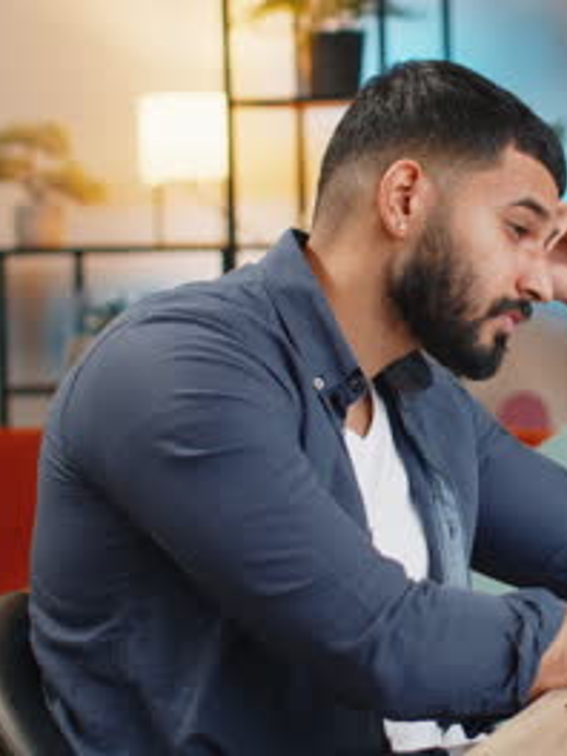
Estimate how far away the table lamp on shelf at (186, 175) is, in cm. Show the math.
Endpoints: (179, 91), (179, 240)
Actual size ≈ 28.6 cm
Size in pixels = 240 - 91 = 149 px
Focal length ≈ 3010 px
Distance from the camera = focal length × actual size / size in pixels = 3010 × 28.6 / 149 = 577.8 cm
